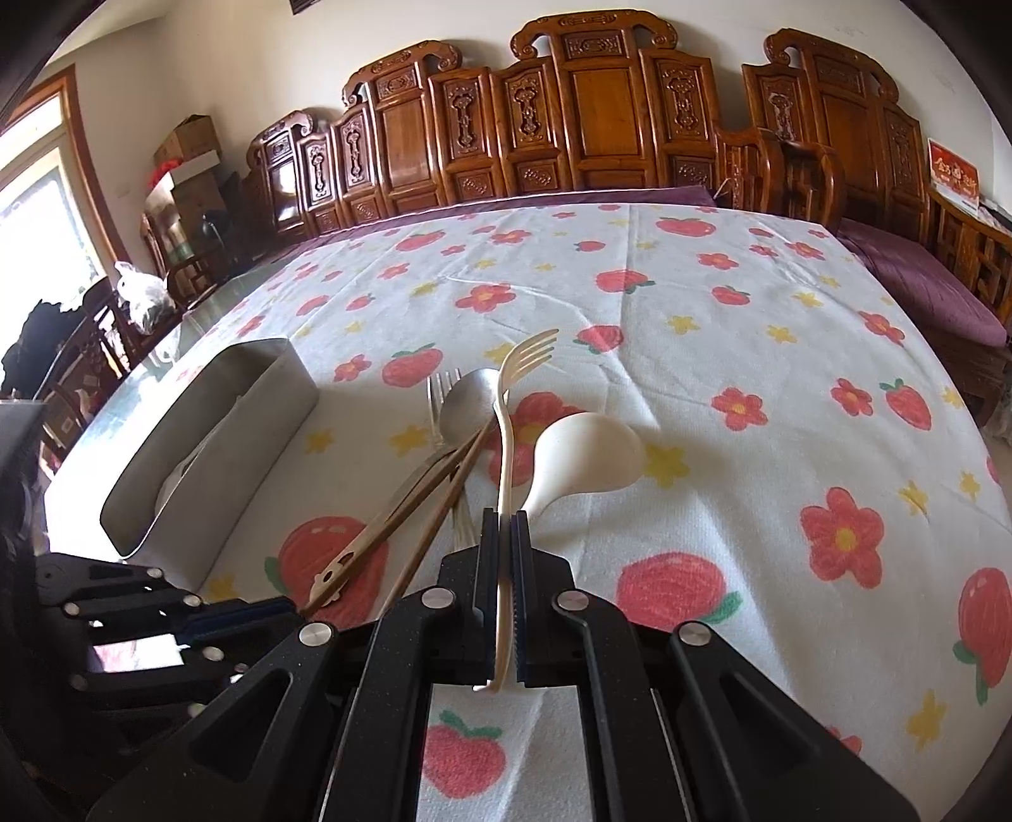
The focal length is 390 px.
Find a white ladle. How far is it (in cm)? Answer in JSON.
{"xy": [588, 452], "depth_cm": 17.4}
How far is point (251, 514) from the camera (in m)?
0.216
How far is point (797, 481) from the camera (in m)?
0.157
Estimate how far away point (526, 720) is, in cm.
11.6
